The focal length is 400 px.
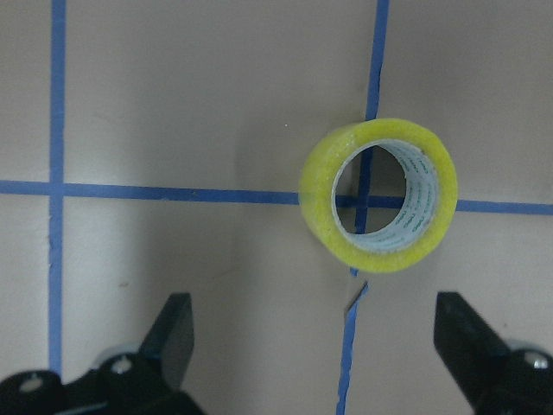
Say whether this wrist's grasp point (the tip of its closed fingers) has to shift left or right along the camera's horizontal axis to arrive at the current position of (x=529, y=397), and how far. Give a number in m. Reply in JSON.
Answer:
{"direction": "right", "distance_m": 0.040}

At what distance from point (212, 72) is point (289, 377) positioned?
26.3 cm

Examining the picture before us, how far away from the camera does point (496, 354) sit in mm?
107

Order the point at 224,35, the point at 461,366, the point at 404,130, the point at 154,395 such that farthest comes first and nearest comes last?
the point at 224,35 > the point at 404,130 > the point at 461,366 > the point at 154,395

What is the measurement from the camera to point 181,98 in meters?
0.309

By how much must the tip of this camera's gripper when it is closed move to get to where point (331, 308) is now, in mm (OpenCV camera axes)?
(30, 50, 192)

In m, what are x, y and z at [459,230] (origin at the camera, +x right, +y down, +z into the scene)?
(0.156, 0.022, 0.358)

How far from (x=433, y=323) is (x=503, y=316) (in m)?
0.069

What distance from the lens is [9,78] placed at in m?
0.291

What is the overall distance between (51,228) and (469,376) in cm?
30.3

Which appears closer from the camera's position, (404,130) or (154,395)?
(154,395)

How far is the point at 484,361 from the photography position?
0.108 meters

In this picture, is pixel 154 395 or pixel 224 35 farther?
pixel 224 35

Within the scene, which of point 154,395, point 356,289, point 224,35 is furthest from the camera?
point 356,289

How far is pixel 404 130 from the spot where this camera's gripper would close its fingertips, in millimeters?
174

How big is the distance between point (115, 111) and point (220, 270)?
14.8 cm

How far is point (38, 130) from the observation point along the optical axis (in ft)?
0.980

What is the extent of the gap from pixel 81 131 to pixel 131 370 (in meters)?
0.254

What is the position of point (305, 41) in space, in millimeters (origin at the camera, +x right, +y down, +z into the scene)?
(17, -129, 316)

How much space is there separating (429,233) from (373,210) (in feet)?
0.184

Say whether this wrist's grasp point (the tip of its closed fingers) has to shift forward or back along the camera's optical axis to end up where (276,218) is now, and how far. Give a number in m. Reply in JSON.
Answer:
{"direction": "forward", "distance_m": 0.174}

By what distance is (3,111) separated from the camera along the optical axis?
11.56 inches

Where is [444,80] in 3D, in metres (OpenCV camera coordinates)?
(0.134, -0.104, 0.337)

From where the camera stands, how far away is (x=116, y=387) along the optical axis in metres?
0.091

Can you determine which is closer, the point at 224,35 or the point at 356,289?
the point at 224,35

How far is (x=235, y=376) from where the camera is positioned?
0.346m

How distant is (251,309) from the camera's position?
34.0 centimetres
